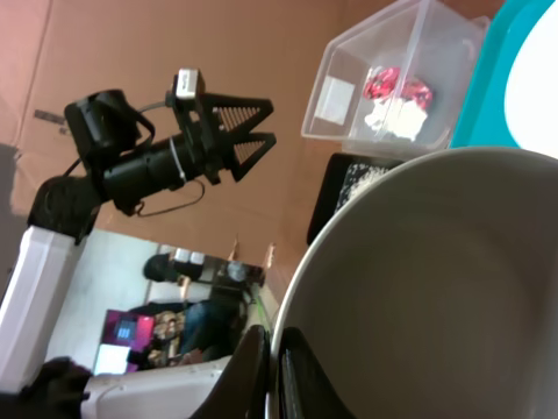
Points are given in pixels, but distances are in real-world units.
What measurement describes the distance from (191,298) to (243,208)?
358.4cm

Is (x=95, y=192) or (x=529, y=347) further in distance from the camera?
(x=95, y=192)

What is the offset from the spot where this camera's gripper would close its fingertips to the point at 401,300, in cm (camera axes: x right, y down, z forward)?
(4.6, -0.1, 4.2)

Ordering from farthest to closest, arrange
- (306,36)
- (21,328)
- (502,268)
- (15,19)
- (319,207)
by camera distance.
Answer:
(306,36) > (15,19) > (319,207) > (21,328) > (502,268)

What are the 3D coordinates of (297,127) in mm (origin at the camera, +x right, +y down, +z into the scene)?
(50, -231, 1065)

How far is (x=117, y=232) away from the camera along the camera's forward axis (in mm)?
991

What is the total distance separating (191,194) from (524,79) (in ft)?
2.678

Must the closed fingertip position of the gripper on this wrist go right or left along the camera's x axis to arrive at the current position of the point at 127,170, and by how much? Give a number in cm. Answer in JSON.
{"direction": "left", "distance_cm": 17.1}

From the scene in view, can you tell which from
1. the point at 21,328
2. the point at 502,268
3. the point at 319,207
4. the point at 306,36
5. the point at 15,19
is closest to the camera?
the point at 502,268

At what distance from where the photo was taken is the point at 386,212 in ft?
0.403

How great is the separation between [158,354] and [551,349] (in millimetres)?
3333

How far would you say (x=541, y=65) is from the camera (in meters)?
0.337

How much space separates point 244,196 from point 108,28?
0.534 m

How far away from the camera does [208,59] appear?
96.7cm

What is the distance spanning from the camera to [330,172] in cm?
74.3

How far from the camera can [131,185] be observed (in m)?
0.429

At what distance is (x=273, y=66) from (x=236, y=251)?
1.719ft

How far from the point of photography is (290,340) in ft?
0.272

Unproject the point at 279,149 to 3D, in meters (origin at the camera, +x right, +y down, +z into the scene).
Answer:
(0.001, -0.169, 1.063)

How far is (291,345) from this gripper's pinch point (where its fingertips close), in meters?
0.016

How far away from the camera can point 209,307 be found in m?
3.825

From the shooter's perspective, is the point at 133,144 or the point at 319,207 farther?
the point at 319,207

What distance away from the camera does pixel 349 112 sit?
75.2 cm

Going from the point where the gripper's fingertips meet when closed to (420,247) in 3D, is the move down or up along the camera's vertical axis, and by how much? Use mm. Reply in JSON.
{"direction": "up", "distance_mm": 21}

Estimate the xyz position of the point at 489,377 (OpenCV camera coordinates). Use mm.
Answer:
(79, 63, 141)

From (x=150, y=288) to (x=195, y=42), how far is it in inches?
155.84
